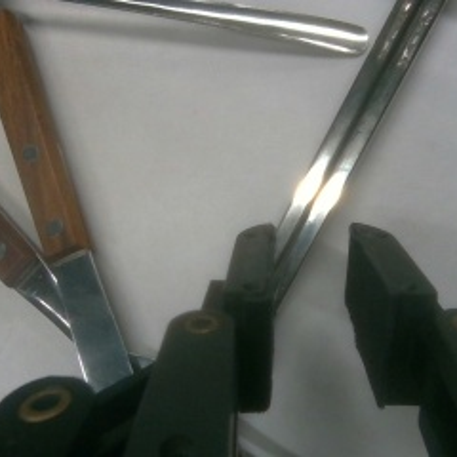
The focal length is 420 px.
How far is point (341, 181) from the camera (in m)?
0.127
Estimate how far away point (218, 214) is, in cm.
13.2
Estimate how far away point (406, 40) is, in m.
0.132
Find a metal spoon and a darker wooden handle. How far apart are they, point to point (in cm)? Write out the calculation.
Metal spoon: at (339, 37), depth ~ 13.6 cm
Darker wooden handle: at (2, 46), depth ~ 14.5 cm
Gap across the image ~ 11.7 cm
Depth gap = 14.5 - 13.6 = 0.9 cm
Straight-line distance = sqrt(gap across the image**2 + depth gap**2) = sqrt(11.7**2 + 0.9**2) = 11.7 cm
